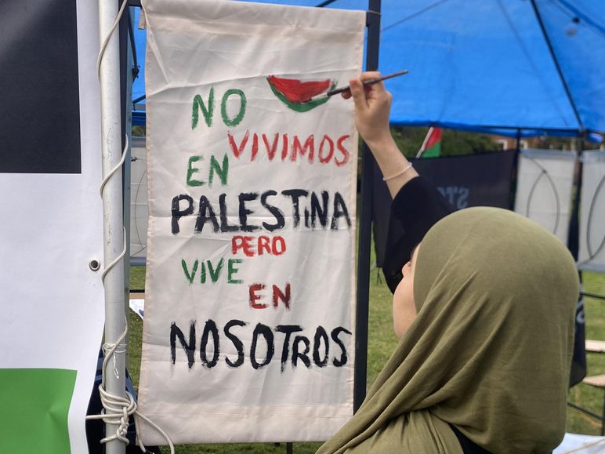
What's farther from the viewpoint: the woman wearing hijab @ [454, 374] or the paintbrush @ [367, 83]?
The paintbrush.
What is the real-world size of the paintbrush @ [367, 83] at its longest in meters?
Approx. 0.20 metres.
